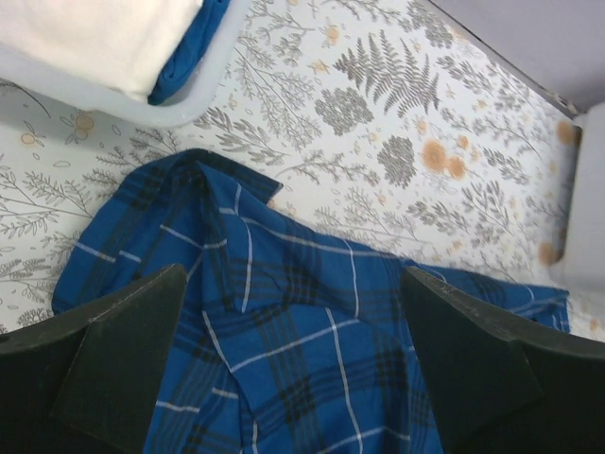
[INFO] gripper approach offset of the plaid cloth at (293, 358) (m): 0.05
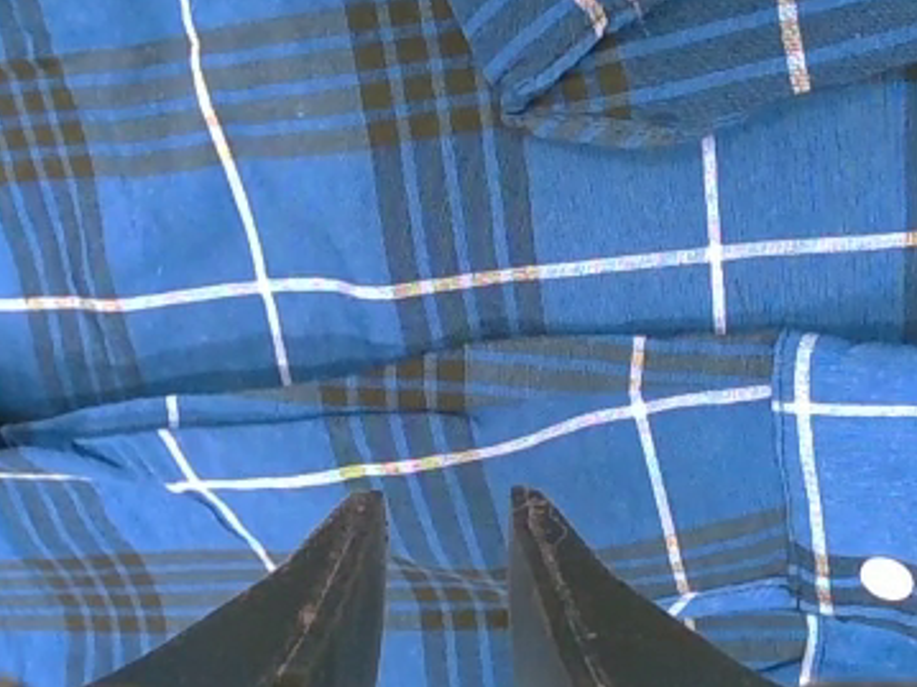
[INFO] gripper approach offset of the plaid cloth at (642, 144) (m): 0.11
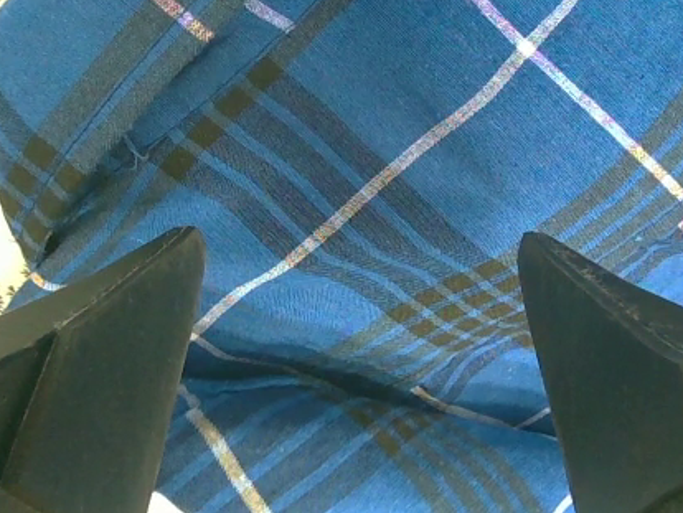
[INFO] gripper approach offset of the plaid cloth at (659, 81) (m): 0.04
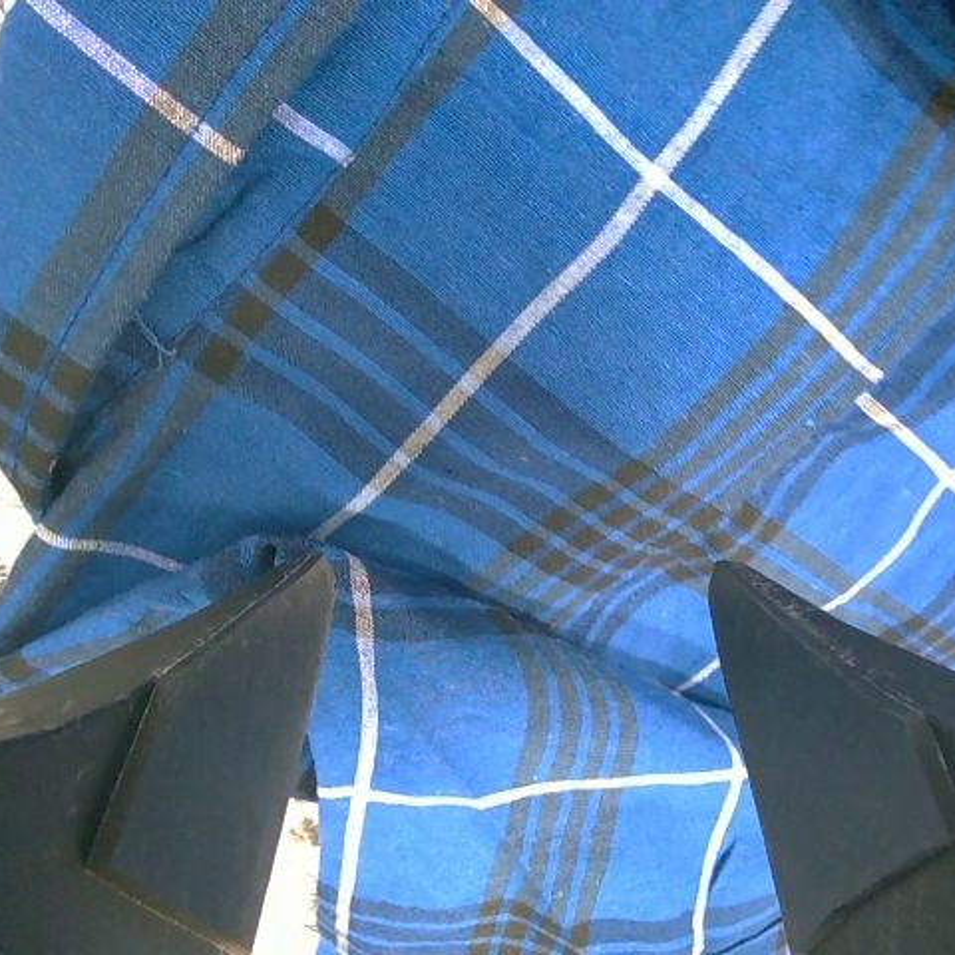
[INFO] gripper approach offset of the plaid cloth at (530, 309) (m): 0.04
